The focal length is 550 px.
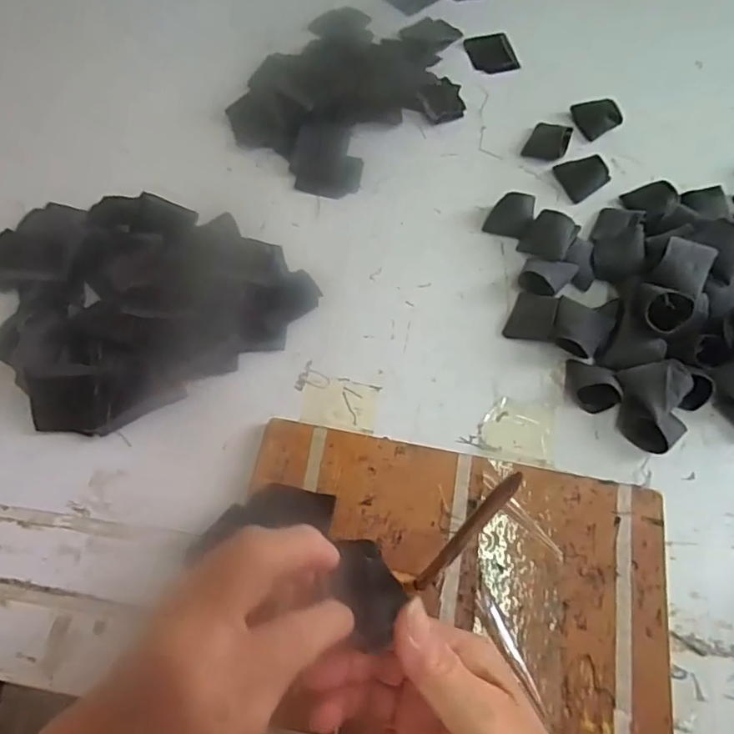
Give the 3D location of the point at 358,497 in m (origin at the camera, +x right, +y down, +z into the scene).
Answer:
(-0.006, 0.087, 0.365)

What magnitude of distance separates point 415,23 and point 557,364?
1.379ft

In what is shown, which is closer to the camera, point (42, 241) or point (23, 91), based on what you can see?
point (42, 241)

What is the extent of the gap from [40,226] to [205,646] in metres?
0.41

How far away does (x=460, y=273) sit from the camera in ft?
1.51

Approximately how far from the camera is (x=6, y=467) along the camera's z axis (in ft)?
1.24

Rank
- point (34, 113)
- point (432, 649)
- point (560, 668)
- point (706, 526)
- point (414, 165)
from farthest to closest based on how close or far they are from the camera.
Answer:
point (34, 113), point (414, 165), point (706, 526), point (560, 668), point (432, 649)

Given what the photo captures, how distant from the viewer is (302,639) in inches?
8.26

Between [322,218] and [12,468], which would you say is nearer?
[12,468]

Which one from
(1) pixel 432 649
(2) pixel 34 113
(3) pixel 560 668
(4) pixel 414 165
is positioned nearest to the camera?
(1) pixel 432 649

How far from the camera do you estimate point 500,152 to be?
52.6cm

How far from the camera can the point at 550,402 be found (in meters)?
0.41

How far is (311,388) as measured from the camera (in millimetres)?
411

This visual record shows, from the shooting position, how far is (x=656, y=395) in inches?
15.07

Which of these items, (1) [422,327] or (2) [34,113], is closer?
(1) [422,327]

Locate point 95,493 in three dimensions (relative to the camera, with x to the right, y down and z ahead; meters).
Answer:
(-0.184, 0.086, 0.373)

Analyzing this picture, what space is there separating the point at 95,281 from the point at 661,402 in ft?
1.41

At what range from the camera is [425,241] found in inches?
18.65

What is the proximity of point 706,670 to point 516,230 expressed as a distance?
0.34m

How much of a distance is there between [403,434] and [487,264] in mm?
170

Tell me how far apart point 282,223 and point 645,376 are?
12.29 inches

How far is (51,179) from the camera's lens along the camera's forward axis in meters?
0.52

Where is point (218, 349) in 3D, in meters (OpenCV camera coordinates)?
(-0.111, -0.013, 0.411)
